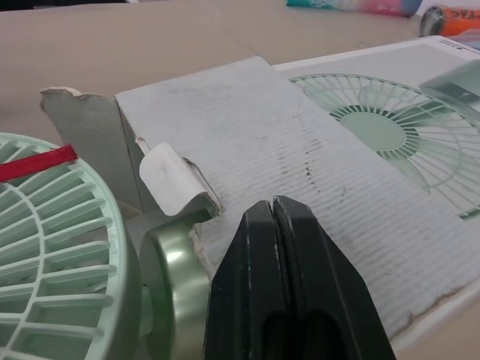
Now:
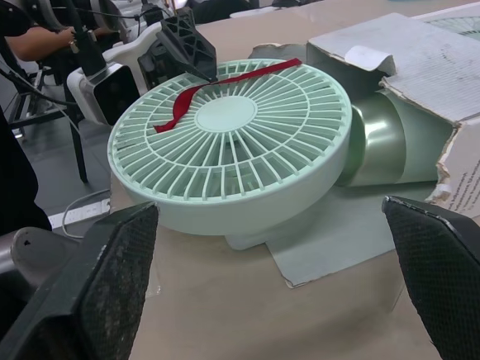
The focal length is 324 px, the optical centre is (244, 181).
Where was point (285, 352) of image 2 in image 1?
out of view
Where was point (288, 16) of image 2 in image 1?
[172, 11]
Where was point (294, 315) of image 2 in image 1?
out of view
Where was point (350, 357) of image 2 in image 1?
out of view
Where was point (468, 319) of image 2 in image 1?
on the gripper
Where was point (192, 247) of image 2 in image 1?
out of view
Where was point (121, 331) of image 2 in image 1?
on the gripper
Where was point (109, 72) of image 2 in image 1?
out of view
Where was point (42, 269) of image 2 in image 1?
out of view
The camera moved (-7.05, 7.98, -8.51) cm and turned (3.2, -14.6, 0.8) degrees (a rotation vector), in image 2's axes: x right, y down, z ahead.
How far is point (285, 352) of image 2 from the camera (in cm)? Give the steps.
In image 1: out of view, so can't triangulate
Estimated depth ≈ 15.8 cm
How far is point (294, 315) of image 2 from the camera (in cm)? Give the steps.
In image 1: out of view, so can't triangulate
Estimated depth ≈ 17.2 cm
